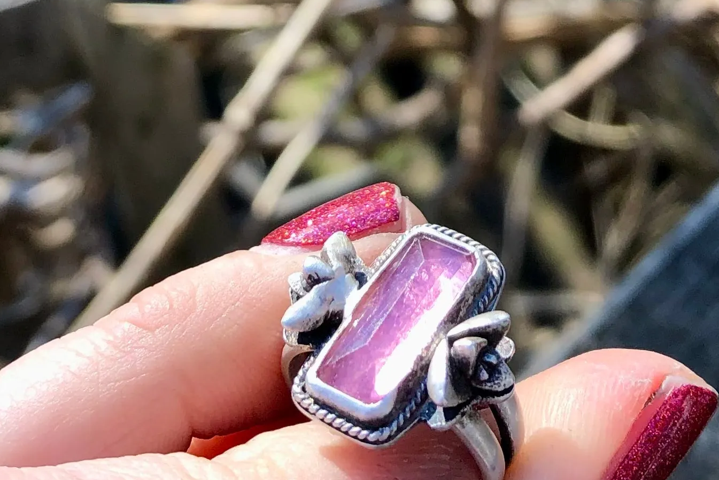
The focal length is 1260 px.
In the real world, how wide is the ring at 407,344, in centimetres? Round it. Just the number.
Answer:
2
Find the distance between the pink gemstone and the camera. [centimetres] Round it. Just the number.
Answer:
10
